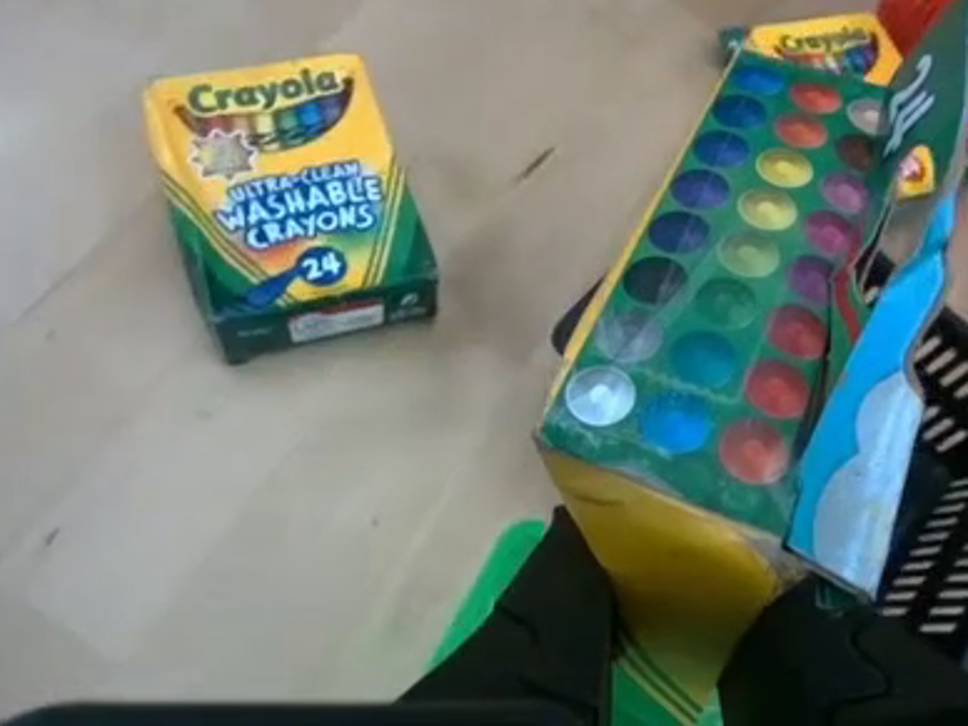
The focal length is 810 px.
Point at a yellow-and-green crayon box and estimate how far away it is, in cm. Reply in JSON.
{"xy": [295, 213], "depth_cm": 26.9}
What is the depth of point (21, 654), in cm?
22.0
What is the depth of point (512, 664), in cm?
6.5
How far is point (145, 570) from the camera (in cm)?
23.5
